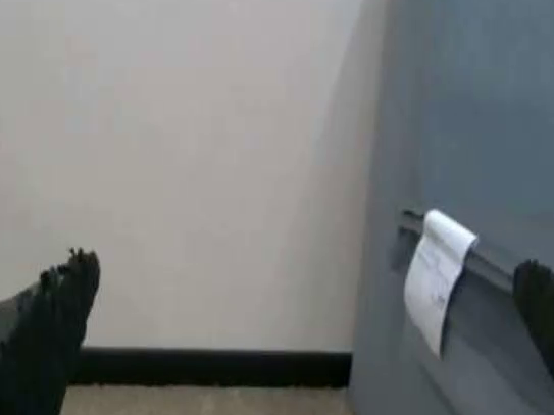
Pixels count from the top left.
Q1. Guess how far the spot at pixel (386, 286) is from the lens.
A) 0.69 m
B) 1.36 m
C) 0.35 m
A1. A

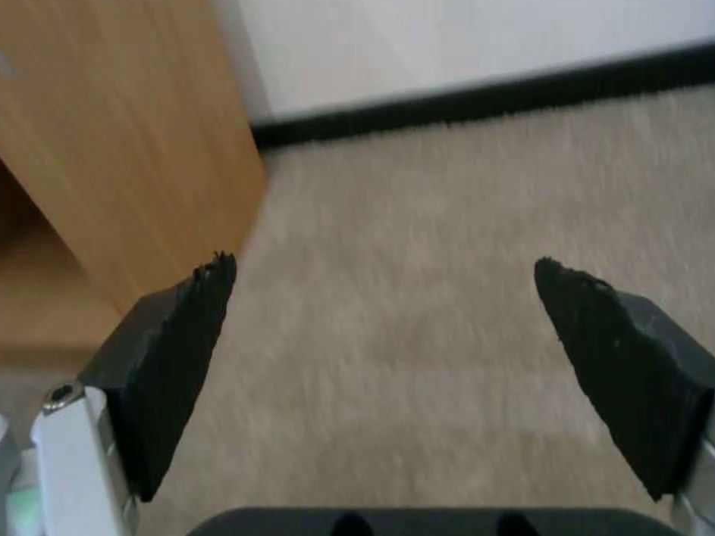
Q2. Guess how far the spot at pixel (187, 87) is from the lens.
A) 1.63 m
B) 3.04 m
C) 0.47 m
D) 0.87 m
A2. C

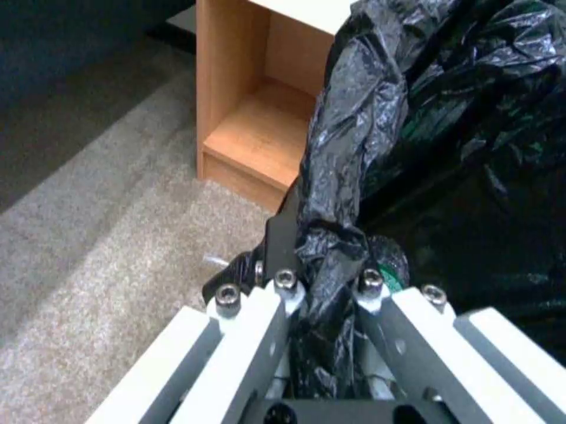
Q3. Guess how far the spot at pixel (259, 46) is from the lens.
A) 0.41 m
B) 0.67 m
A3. B

